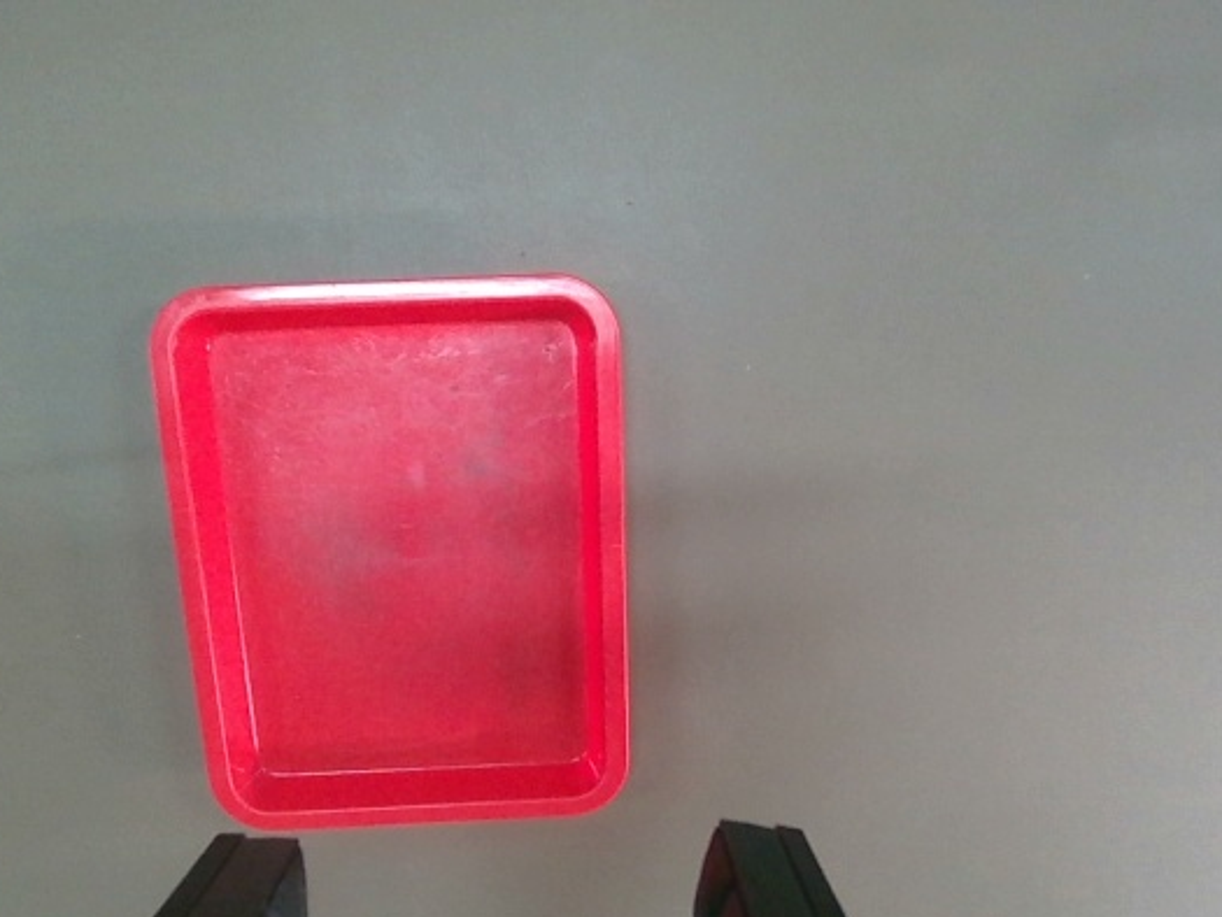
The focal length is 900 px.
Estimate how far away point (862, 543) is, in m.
0.573
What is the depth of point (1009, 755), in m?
0.612
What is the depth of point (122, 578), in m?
0.560
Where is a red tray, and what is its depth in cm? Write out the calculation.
Pixel: (392, 455)
Edges: (383, 282), (403, 819)
Size in pixels = sqrt((403 - 383)^2 + (819 - 282)^2) = 537 px
Actual size ≈ 33.0 cm
Distance from the camera = focal length * actual size / size in pixels = 900 * 33.0 / 537 = 55.3 cm
